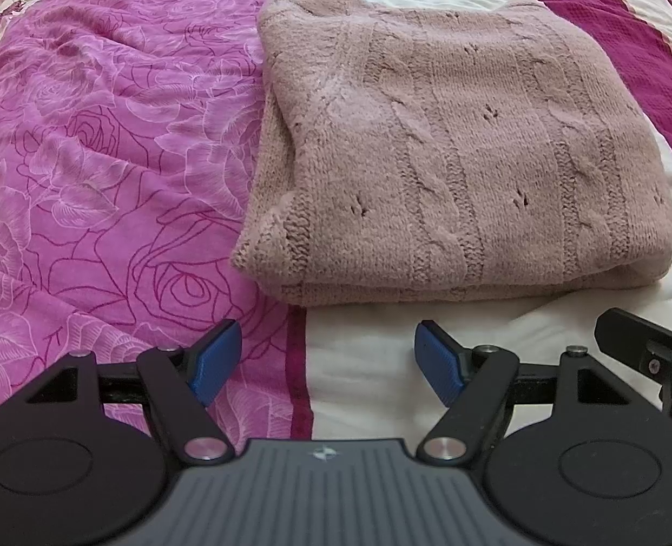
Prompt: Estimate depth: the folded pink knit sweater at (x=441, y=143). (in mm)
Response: 171 mm

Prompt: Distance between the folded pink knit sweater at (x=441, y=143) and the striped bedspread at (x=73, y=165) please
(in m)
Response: 0.21 m

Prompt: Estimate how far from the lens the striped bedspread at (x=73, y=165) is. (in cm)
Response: 21 cm

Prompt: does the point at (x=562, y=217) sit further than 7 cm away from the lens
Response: Yes

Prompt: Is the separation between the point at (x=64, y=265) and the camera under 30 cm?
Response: Yes

